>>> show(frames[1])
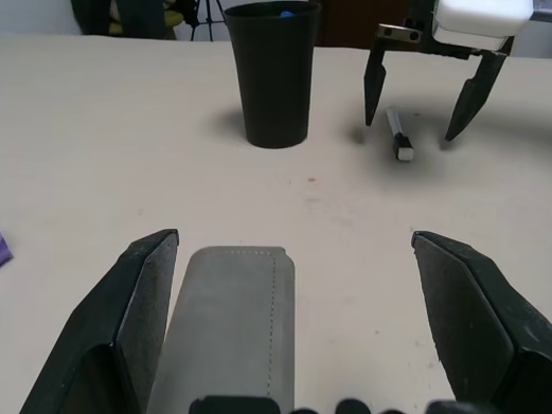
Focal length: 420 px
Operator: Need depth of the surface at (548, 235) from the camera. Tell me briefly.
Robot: 26.1cm or so.
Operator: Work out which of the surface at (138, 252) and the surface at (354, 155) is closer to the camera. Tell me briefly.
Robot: The surface at (138, 252) is in front.
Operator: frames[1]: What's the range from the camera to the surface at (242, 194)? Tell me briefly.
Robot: 31.6cm or so.
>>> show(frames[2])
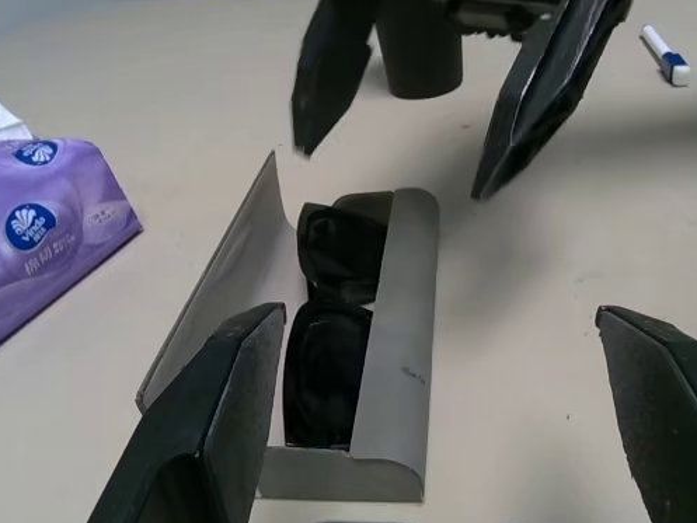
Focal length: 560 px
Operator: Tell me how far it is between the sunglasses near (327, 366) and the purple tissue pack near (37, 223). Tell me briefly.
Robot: Straight line: 18.7cm.
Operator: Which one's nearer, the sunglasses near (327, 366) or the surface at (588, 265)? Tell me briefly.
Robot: Looks like the sunglasses near (327, 366).
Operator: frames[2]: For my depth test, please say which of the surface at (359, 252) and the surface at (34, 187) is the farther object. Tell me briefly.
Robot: The surface at (34, 187) is further away.
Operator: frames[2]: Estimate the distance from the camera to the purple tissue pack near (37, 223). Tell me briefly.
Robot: 28.8cm.
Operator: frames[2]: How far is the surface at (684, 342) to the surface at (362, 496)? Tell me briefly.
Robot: approx 11.7cm
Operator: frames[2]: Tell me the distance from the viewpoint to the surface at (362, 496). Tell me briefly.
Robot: Looks like 17.4cm.
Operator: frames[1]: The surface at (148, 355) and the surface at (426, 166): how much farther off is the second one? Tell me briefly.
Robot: Depth difference is 25.0cm.
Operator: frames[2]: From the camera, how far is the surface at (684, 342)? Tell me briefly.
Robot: Somewhere near 9.0cm.
